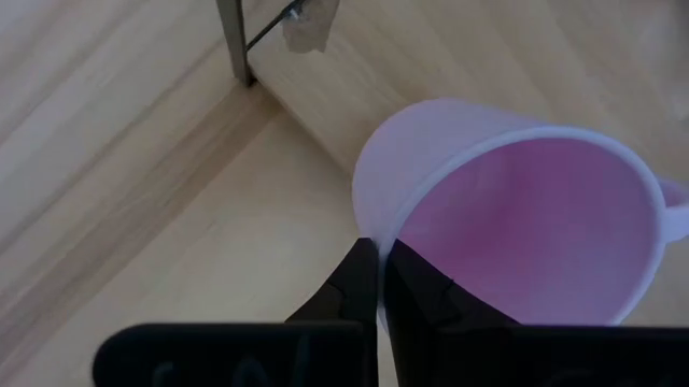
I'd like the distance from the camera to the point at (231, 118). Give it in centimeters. 19.7 centimeters
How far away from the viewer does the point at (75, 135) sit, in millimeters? 176 millimeters
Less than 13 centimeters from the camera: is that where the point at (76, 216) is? no
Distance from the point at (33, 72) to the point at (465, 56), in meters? 0.219 meters
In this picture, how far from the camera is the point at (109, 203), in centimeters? 18.6 centimeters
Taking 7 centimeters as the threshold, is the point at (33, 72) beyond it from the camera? yes
